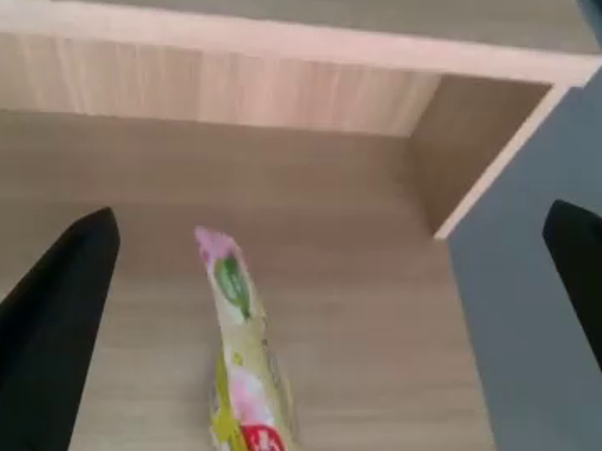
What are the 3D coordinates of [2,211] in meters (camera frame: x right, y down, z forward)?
(-0.285, -0.013, 0.514)

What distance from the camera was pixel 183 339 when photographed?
19.59 inches

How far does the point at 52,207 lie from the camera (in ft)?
1.731

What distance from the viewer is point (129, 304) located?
1.644 feet

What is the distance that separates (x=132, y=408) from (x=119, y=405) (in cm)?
1.2

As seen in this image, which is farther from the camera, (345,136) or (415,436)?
(345,136)

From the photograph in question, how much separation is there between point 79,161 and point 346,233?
0.953ft

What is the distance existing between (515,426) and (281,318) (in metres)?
1.028

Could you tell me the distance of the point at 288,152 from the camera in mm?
631

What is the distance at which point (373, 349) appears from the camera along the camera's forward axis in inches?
21.21

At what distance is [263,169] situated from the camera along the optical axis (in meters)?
0.612

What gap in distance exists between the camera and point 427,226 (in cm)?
62.6

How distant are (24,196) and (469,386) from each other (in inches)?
18.71

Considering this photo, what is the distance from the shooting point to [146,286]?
20.23 inches

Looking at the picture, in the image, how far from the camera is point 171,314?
506 mm

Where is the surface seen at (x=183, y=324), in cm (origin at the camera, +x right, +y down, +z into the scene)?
(-11.0, 9.3, 50.5)

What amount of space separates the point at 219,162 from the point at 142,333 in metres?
0.208

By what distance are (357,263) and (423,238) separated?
8.9 centimetres

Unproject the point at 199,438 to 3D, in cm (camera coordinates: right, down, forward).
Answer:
(-8.6, 18.3, 45.8)
